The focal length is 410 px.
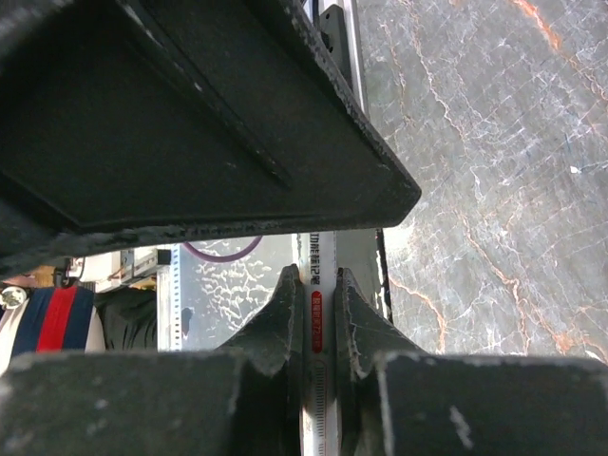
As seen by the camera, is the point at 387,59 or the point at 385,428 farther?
the point at 387,59

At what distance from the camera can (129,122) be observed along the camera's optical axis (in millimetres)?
74

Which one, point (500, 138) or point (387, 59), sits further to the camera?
point (387, 59)

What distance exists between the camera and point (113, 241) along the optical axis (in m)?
0.07

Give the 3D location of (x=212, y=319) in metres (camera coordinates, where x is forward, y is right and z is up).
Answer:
(0.618, -0.135, -0.136)

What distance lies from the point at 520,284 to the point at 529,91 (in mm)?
130

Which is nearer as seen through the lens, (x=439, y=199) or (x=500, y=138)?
(x=500, y=138)

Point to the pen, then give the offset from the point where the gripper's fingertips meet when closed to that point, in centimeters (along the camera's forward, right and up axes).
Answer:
(316, 249), offset (-2.9, -0.3, 1.1)

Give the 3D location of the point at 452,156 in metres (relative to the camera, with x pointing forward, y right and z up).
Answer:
(0.311, 0.115, 0.055)

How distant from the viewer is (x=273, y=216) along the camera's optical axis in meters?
0.09

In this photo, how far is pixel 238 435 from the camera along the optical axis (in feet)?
0.10

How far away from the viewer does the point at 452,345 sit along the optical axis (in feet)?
0.99

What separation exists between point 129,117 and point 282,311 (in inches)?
2.12

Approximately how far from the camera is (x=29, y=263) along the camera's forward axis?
0.07 meters

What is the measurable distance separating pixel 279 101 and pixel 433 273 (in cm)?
26.4

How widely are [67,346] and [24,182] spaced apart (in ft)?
3.38

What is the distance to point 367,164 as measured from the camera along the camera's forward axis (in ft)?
0.33

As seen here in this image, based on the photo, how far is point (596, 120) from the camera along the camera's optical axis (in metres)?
0.23
